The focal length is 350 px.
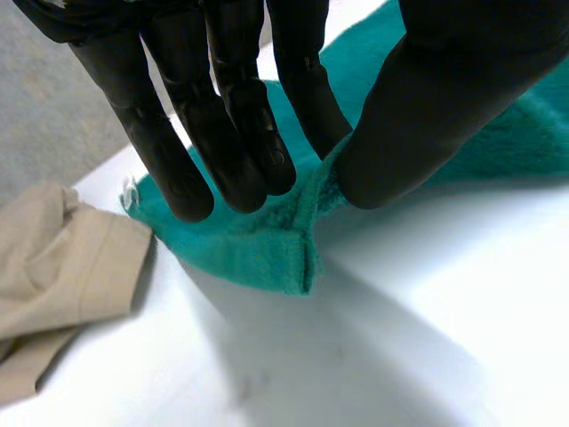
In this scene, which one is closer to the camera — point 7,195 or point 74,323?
point 74,323

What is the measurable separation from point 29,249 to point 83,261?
0.294 feet

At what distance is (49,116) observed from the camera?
0.559 m

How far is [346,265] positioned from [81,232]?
0.199 metres

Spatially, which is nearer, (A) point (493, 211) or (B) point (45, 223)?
(A) point (493, 211)

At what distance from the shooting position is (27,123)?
547 millimetres

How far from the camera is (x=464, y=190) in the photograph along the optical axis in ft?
0.716

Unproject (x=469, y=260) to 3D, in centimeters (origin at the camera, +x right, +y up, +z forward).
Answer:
(10.0, -2.4, 18.8)

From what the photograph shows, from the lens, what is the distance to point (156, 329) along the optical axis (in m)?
0.241

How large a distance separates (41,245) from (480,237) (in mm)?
349

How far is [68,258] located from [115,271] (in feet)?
0.133

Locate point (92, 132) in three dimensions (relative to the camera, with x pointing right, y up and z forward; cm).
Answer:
(-33.2, 14.6, 59.9)

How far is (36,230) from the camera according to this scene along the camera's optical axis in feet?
1.049

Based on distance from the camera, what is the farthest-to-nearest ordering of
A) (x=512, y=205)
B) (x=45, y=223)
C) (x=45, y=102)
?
(x=45, y=102), (x=45, y=223), (x=512, y=205)

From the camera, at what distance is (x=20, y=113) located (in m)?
0.539

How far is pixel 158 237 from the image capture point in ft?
1.012

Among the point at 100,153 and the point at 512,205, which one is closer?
the point at 512,205

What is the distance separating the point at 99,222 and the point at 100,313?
7.0cm

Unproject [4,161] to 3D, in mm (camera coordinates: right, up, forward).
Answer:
(-446, 87, 550)

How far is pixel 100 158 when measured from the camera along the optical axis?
0.619 metres

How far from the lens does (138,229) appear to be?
0.291 meters

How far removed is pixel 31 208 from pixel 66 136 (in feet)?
0.967

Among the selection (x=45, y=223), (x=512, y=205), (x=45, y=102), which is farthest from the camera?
(x=45, y=102)
